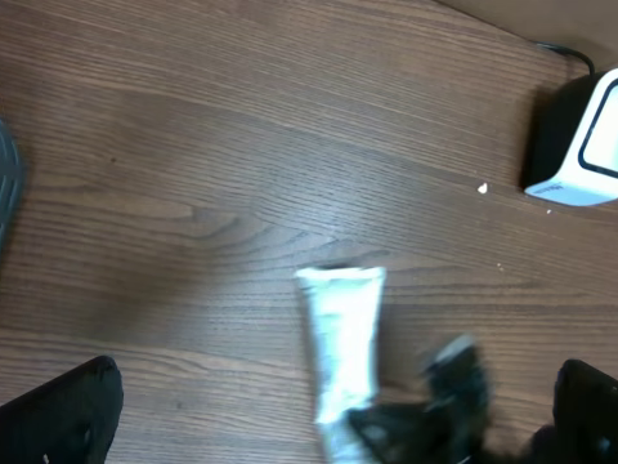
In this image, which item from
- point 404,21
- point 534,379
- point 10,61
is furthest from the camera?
point 534,379

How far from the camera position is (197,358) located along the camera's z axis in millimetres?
368

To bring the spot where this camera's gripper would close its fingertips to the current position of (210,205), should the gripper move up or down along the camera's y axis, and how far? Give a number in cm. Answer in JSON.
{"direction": "up", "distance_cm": 5.7}

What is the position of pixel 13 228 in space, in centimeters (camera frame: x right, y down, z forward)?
(-22.9, -0.2, 33.5)

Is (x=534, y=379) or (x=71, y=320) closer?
(x=71, y=320)

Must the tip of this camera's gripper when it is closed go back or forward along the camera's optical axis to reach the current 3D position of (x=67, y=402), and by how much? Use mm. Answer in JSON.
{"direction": "back", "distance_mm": 18}

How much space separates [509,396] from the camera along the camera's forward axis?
0.441 meters

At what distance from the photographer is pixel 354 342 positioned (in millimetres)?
400

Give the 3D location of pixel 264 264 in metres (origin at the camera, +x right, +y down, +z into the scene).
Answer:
(-0.039, 0.030, 0.379)

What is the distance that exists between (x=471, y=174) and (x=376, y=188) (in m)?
0.108

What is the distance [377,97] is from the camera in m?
0.400

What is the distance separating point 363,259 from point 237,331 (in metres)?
0.134

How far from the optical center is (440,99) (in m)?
0.416

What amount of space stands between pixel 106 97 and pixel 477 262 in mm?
378

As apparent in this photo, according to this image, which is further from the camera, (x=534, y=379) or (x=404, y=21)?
(x=534, y=379)

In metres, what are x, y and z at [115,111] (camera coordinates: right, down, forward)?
(-0.158, -0.098, 0.350)

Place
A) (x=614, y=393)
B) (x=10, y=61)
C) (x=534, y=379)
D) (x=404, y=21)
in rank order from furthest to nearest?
1. (x=534, y=379)
2. (x=404, y=21)
3. (x=10, y=61)
4. (x=614, y=393)

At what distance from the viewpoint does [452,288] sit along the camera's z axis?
423 mm

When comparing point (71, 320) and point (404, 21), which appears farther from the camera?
point (404, 21)

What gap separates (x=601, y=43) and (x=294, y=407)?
482mm

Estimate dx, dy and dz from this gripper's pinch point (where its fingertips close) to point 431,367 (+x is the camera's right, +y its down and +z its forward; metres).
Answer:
(0.081, 0.060, 0.190)

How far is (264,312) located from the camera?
0.380 metres

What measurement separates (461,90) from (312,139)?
0.553ft

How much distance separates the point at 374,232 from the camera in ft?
1.320

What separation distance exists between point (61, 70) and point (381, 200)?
291 millimetres

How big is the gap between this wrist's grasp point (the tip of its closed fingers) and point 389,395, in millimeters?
348

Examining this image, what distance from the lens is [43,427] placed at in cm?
7.1
